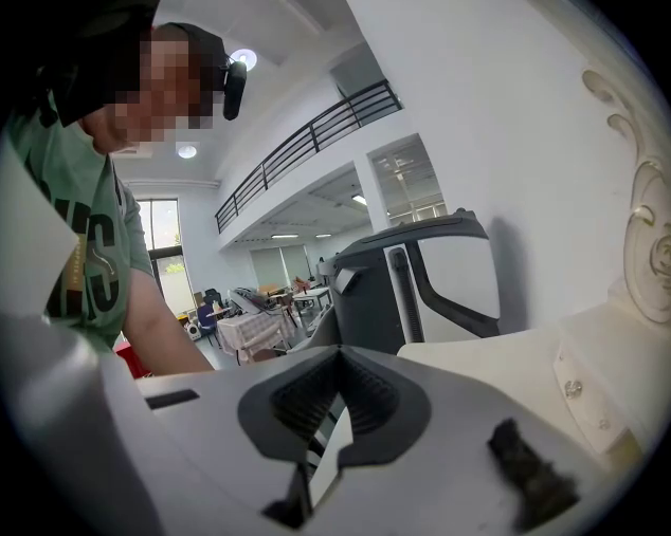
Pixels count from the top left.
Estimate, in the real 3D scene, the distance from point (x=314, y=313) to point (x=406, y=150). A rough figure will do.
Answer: 3.5 m
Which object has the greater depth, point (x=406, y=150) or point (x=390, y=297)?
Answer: Point (x=406, y=150)
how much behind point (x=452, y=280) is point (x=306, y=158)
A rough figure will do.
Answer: 2.2 m
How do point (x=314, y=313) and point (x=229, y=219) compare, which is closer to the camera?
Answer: Point (x=314, y=313)
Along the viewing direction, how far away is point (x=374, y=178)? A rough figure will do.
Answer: 2.0 m
